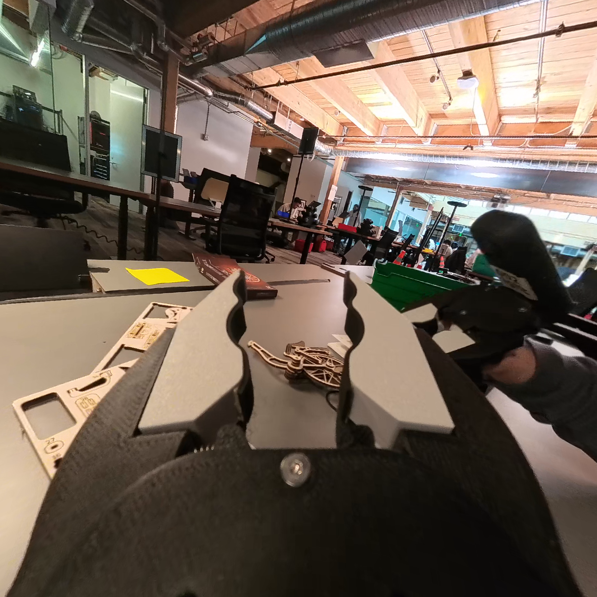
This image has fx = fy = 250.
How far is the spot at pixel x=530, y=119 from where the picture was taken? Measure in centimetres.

440.8cm

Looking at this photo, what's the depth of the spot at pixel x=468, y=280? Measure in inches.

66.9in

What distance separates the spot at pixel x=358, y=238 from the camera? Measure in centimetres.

476.8cm

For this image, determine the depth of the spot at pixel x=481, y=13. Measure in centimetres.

191.8cm

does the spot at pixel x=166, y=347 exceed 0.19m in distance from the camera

No

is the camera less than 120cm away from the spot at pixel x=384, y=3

No

